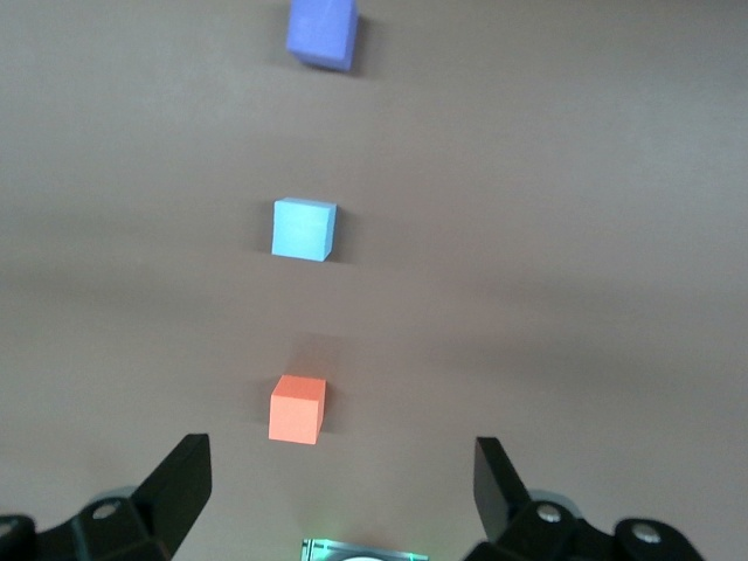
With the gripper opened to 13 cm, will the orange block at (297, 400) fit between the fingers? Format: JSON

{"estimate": true}

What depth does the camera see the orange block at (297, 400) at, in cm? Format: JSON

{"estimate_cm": 56}

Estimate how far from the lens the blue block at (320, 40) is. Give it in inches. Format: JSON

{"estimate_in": 18}

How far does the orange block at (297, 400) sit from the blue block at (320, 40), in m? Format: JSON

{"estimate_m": 0.41}

